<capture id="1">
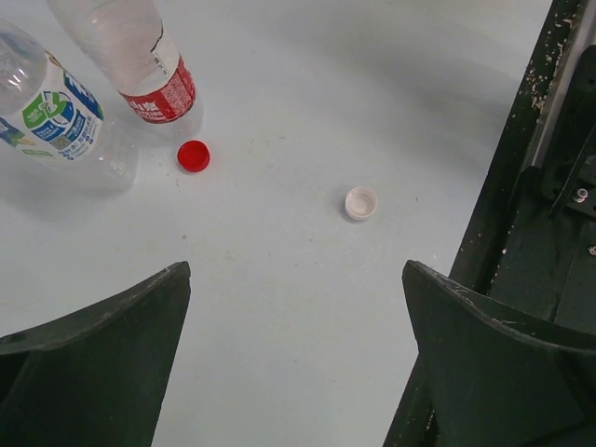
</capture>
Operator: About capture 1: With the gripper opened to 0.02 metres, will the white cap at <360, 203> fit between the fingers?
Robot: No
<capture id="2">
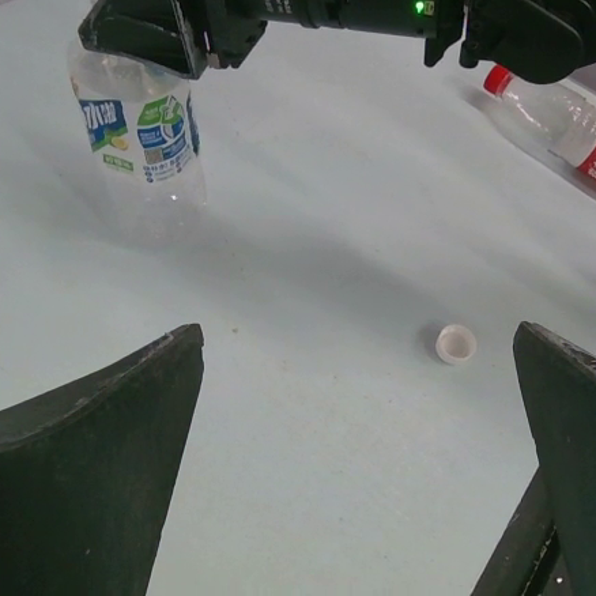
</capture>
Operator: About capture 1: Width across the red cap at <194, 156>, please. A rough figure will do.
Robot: 0.03 metres
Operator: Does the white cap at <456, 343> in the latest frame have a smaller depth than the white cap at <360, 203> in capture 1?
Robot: No
